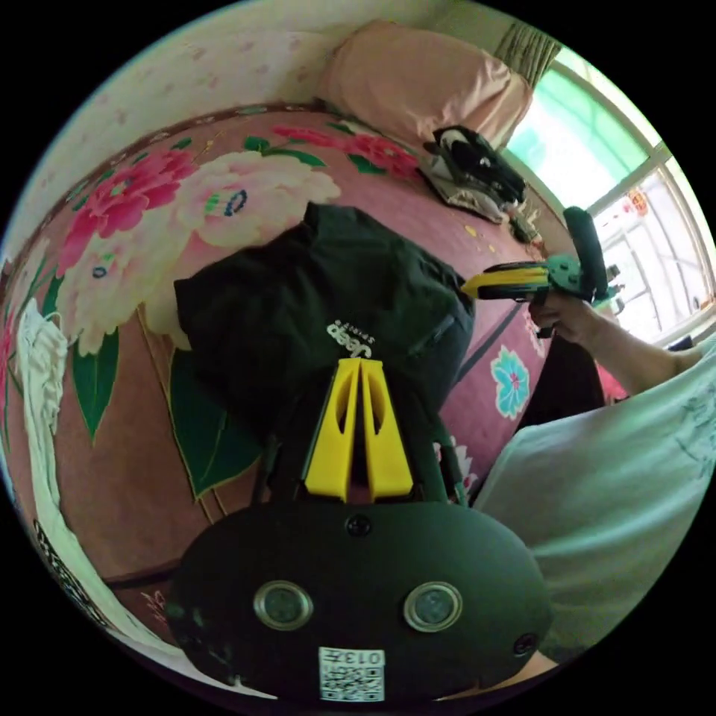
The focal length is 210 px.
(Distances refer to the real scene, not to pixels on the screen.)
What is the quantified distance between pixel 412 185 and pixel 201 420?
2.832ft

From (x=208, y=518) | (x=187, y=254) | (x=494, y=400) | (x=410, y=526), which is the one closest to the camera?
(x=410, y=526)

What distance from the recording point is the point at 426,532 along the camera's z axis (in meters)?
0.042

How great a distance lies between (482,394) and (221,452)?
0.446 m

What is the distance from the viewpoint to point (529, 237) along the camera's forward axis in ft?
2.463

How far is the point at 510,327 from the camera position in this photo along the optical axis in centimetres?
47.8

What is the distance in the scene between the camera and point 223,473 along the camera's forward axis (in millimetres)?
202

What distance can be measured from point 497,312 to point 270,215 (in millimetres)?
578

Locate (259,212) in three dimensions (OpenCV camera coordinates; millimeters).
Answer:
(-208, -309, 331)

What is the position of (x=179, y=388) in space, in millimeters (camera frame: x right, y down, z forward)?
(-237, 32, 210)

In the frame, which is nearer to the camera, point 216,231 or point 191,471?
point 191,471

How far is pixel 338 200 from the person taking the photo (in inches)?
16.10

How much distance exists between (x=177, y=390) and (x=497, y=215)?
1120mm

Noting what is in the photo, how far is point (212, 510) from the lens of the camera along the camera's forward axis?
181 mm

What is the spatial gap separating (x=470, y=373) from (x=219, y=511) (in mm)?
462

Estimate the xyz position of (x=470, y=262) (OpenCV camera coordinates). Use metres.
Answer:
(0.304, -0.285, 0.501)

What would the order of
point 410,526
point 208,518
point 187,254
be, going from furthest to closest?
point 187,254
point 208,518
point 410,526

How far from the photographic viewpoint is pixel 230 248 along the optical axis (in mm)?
290

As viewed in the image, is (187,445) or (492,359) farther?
(492,359)

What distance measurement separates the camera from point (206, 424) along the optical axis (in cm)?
21.2

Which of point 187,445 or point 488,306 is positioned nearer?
point 187,445

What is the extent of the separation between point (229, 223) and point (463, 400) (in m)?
0.557

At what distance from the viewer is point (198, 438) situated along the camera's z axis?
20.4 centimetres
